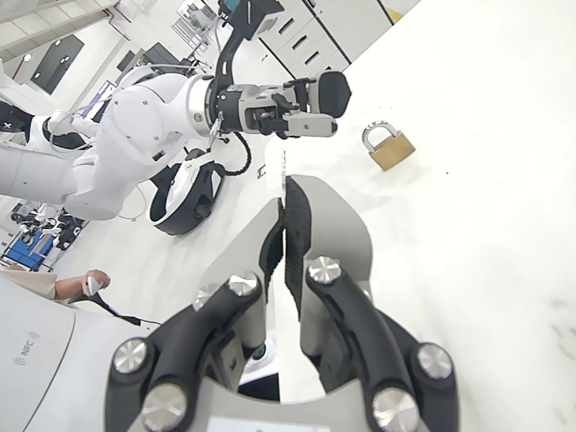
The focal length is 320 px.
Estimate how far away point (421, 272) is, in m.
0.27
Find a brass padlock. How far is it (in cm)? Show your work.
Position in the image: (394, 148)
Edge pixels: (371, 156), (399, 131)
Apparent span = sqrt((399 - 371)^2 + (156 - 131)^2) = 38 px
Physical span ≈ 4.1 cm
Distance = focal length * physical span / apparent span = 320 * 4.1 / 38 = 34.5 cm
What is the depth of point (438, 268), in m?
0.26
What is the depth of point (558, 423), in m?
0.16
